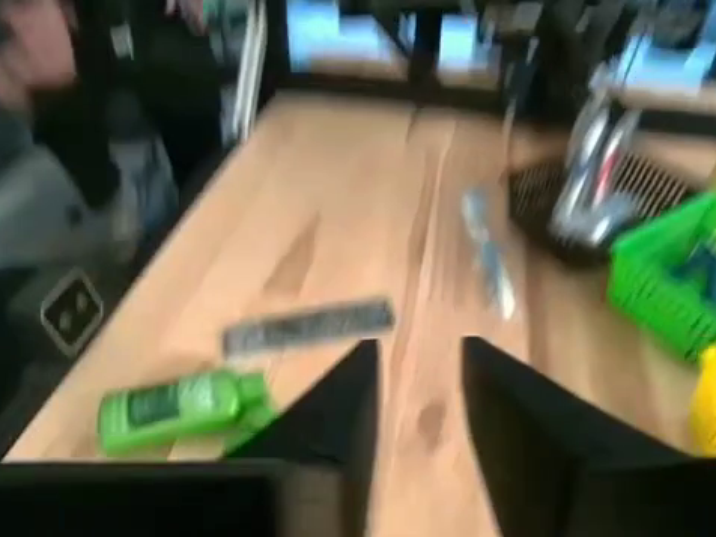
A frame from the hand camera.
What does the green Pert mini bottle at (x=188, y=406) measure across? Approx. 35 millimetres.
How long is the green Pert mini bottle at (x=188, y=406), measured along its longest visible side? Approx. 102 millimetres.
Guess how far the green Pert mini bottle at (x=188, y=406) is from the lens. Approx. 303 millimetres.
